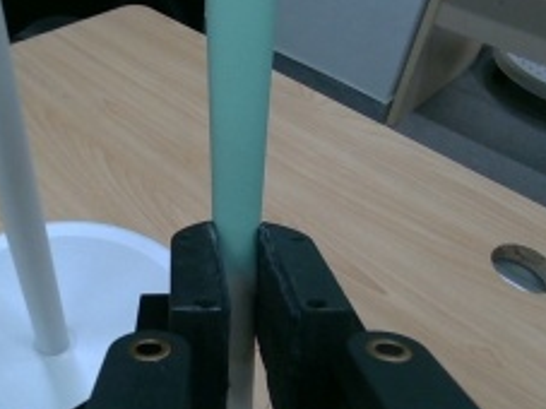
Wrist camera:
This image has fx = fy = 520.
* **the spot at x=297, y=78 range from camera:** 176.6 cm
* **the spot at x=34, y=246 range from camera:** 23.3 cm
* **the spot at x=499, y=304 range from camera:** 39.5 cm
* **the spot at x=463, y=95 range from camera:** 184.1 cm
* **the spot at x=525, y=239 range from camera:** 45.2 cm
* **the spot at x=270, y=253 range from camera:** 9.3 cm
